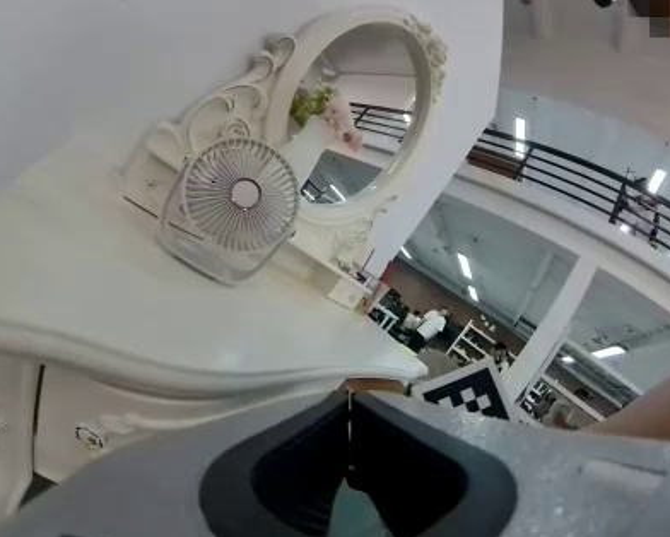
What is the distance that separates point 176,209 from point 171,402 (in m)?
0.23

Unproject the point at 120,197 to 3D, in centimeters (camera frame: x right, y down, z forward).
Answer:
(-32.0, -10.4, 31.8)

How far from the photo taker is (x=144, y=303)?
0.607 feet

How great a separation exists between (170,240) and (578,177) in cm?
398.5

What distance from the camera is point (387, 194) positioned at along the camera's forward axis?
0.84 meters

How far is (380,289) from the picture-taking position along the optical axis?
3.007ft

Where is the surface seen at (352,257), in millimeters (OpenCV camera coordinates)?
(62, -39, 896)

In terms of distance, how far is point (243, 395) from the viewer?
21.6 cm

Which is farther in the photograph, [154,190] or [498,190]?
[498,190]

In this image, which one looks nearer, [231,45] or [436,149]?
[231,45]

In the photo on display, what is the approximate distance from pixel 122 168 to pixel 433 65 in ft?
2.84

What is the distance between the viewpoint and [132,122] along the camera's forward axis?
36.4 cm

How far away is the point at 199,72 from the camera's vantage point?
1.271 feet

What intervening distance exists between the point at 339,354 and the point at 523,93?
5.17 meters

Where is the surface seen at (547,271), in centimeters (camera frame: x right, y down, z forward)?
(288.3, 3.8, 288.3)

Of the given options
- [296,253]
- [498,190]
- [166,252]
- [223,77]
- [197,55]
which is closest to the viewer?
[166,252]

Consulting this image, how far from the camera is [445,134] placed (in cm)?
88.6

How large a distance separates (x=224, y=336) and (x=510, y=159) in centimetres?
378.3

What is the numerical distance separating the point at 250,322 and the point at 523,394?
9.145 ft

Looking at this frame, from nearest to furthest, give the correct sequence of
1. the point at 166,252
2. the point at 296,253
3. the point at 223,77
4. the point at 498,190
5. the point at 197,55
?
1. the point at 166,252
2. the point at 197,55
3. the point at 223,77
4. the point at 296,253
5. the point at 498,190

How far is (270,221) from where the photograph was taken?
326 mm

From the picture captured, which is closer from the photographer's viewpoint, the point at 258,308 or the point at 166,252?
the point at 166,252

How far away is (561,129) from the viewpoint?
3.04 meters
